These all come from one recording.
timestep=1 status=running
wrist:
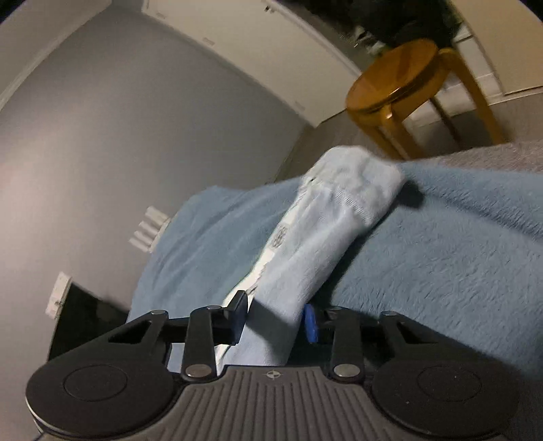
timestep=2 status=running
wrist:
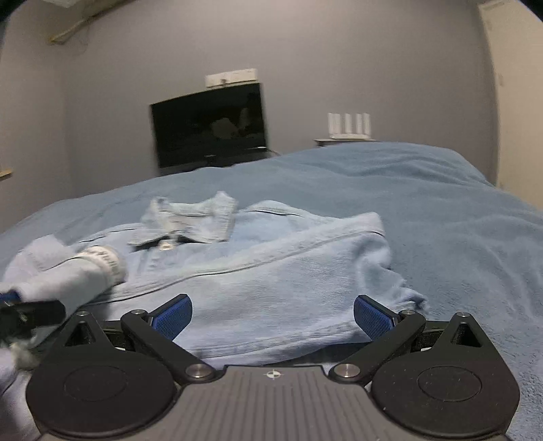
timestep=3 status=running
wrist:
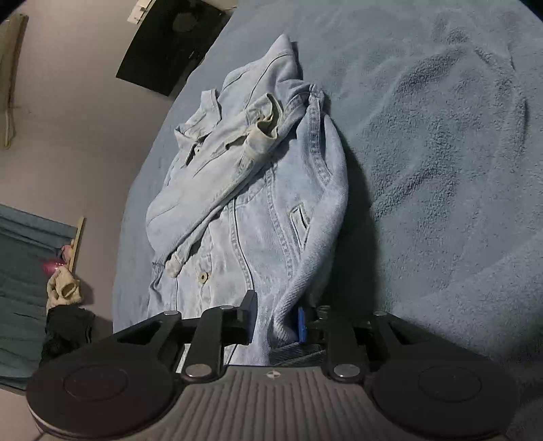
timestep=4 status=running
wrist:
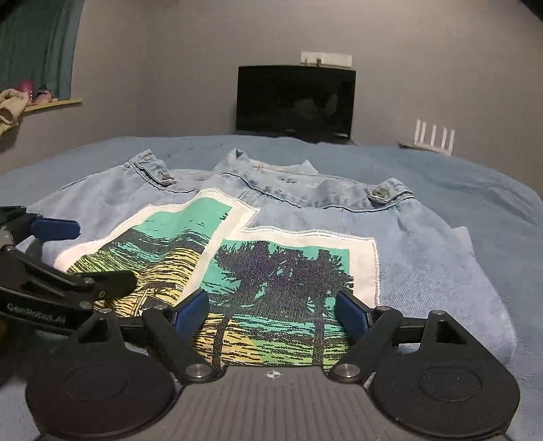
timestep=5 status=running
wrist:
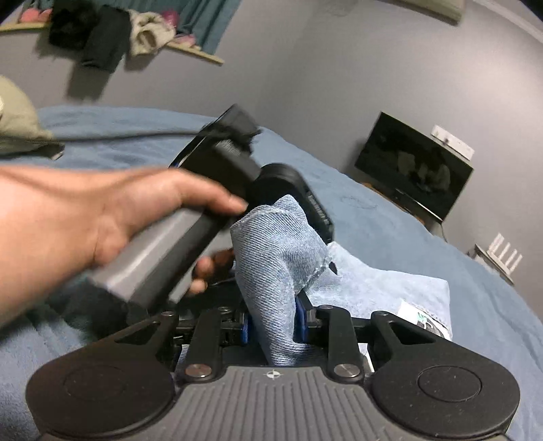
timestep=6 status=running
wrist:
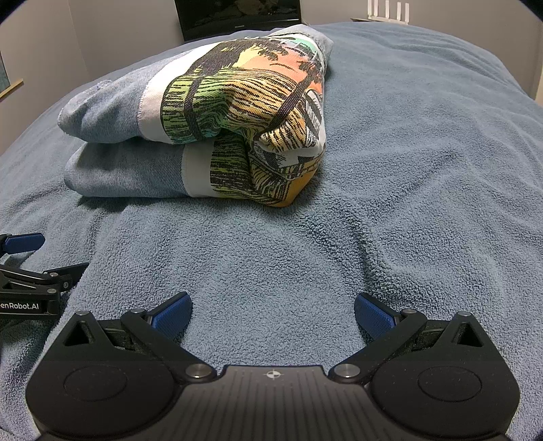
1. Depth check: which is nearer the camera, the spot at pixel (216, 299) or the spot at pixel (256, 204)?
the spot at pixel (216, 299)
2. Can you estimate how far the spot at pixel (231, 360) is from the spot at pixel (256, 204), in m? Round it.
roughly 0.1 meters
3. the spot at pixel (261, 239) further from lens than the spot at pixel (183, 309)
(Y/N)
Y
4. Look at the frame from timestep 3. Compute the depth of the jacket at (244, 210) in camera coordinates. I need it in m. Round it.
roughly 0.3 meters
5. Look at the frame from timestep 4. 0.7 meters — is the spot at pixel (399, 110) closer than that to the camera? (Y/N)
N
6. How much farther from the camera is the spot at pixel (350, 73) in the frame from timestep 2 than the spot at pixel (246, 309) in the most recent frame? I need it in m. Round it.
1.5 meters
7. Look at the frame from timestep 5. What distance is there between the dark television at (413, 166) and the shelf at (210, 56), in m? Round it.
roughly 1.7 meters
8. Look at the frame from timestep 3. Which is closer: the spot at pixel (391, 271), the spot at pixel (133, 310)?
the spot at pixel (391, 271)
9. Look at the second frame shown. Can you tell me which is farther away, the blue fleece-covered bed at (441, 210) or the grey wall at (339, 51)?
the grey wall
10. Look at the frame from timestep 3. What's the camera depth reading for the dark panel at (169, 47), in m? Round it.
roughly 1.3 meters
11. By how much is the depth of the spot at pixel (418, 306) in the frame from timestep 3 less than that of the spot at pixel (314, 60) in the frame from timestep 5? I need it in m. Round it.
1.7 meters
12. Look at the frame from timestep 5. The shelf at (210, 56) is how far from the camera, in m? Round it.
roughly 1.6 meters
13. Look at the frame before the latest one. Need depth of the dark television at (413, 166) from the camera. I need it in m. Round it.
roughly 1.5 meters
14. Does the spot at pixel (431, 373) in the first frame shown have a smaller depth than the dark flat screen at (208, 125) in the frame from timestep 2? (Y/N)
Y
